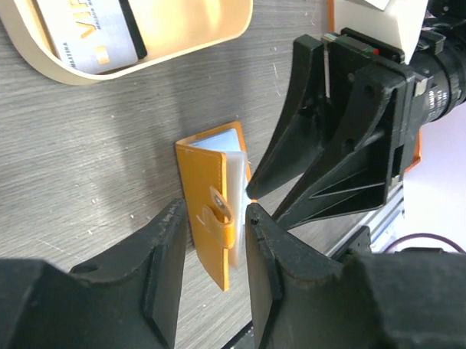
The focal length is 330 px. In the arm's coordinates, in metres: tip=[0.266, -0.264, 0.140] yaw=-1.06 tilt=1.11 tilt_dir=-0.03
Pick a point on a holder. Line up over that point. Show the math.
Holder: pixel (205, 200)
Going straight down, the gripper lands at: (92, 193)
Gap right in the picture ≈ 0.066 m
Gap up in the picture ≈ -0.006 m
Picture right, in the arm's axes = (cos(yaw), sin(yaw)) = (cos(-1.06), sin(-1.06)) = (0.489, -0.872)
Picture up, in the arm's axes = (-sin(yaw), cos(yaw)) = (0.872, 0.489)
Move = gap right × picture right + gap up × picture up = 0.066 × (0.489, -0.872) + (-0.006) × (0.872, 0.489) = (0.027, -0.060) m
New position = tip + move = (0.266, -0.264) + (0.027, -0.060) = (0.293, -0.324) m
Distance to move = √(0.027² + (-0.060)²) = 0.066 m
Lined up before the move (within 0.02 m)? 0.066 ≥ 0.02, so no
